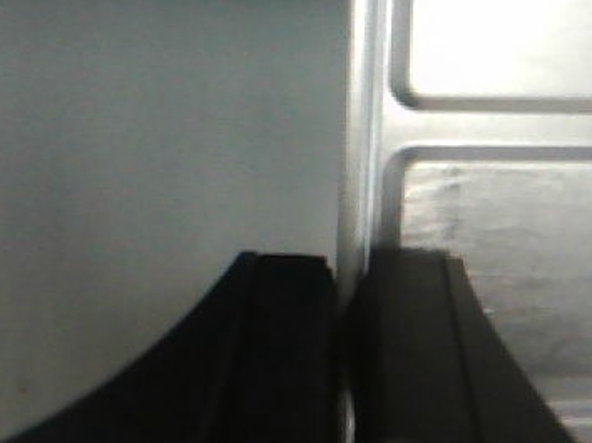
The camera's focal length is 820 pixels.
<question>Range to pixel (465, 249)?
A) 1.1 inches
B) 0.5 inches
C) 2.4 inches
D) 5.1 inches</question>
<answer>D) 5.1 inches</answer>
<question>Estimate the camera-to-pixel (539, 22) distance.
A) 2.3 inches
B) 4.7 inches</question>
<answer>B) 4.7 inches</answer>
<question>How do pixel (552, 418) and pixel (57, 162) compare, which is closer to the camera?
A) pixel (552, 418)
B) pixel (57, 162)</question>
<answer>A) pixel (552, 418)</answer>
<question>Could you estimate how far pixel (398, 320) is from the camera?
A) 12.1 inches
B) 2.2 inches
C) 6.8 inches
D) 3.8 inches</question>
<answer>D) 3.8 inches</answer>
